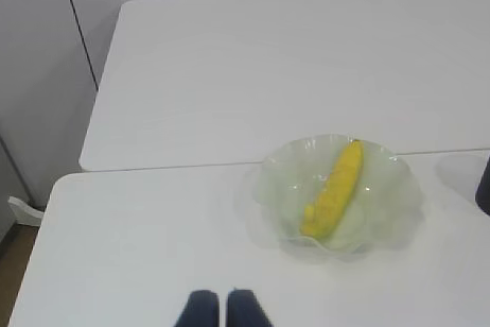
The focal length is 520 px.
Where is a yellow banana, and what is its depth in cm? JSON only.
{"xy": [322, 213], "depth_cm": 66.8}
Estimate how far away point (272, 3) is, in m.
1.179
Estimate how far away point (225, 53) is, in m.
1.051
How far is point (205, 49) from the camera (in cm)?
107.1
